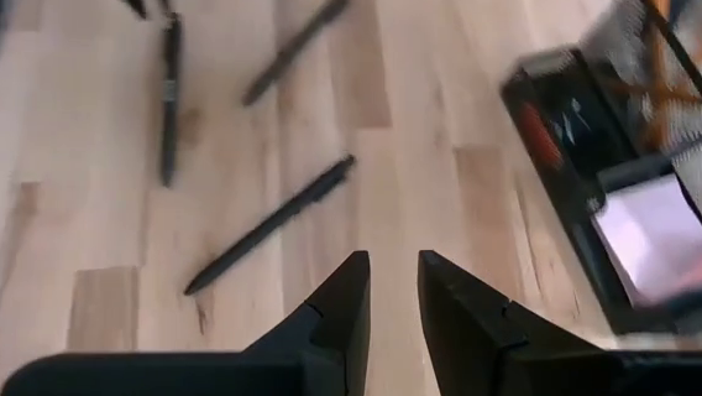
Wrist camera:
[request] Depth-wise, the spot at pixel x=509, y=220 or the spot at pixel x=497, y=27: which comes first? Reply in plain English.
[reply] The spot at pixel x=509, y=220, by the look of it.
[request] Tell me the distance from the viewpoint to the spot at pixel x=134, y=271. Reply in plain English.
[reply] It's 26.1 centimeters away.
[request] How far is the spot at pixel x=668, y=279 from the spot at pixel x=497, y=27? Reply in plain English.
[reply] About 23.4 centimeters, straight-line.
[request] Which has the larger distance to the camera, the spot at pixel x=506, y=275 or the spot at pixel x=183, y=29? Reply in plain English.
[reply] The spot at pixel x=183, y=29, it's more distant.
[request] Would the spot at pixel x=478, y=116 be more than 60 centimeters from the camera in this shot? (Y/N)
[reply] N
